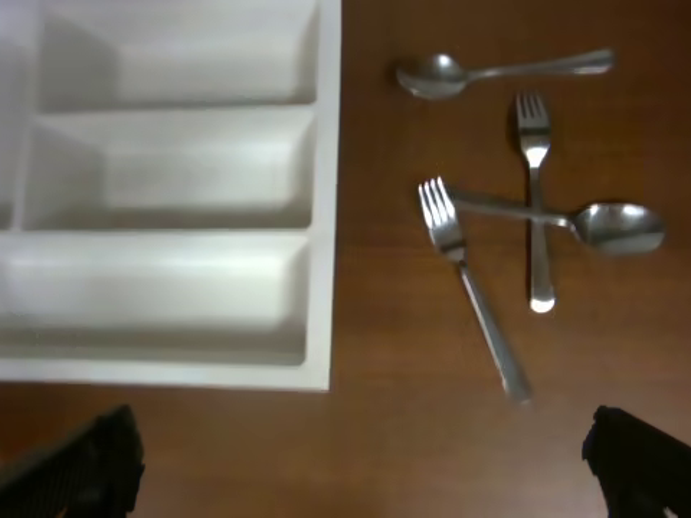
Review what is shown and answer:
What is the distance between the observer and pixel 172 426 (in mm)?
390

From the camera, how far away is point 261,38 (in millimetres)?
424

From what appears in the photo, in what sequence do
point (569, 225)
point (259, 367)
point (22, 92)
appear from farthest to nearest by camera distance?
point (22, 92) → point (569, 225) → point (259, 367)

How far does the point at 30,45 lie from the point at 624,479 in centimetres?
55.5

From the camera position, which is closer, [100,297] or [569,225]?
[569,225]

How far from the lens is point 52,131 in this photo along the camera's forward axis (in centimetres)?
40.6

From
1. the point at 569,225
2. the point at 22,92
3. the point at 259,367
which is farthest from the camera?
the point at 22,92

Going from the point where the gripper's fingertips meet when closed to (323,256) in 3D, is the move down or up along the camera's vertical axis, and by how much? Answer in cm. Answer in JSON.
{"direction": "up", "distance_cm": 3.6}

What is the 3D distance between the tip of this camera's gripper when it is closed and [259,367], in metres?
0.259

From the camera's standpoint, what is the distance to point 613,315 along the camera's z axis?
0.363 meters

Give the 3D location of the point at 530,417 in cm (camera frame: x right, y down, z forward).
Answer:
(14.5, 12.4, 35.9)

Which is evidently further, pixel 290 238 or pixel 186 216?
pixel 186 216

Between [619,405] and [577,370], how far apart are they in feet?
0.131

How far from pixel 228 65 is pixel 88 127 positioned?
133 millimetres

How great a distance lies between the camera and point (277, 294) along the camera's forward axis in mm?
396

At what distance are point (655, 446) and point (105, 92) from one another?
0.497 m

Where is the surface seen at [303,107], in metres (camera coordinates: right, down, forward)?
(-0.033, -0.119, 0.366)

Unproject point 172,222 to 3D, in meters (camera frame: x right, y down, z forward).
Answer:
(-0.152, -0.032, 0.417)

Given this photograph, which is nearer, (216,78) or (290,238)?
(290,238)

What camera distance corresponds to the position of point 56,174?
412 millimetres

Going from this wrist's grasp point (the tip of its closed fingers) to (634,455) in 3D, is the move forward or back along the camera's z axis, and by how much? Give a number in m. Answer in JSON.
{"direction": "back", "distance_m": 0.017}

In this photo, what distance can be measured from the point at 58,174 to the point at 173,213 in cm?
10.4

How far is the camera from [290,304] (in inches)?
15.52

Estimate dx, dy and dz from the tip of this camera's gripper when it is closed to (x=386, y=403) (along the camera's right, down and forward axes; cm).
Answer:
(3.0, 8.1, 27.8)

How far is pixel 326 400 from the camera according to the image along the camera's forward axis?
0.379m

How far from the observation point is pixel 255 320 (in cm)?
39.6

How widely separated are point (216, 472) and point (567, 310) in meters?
0.312
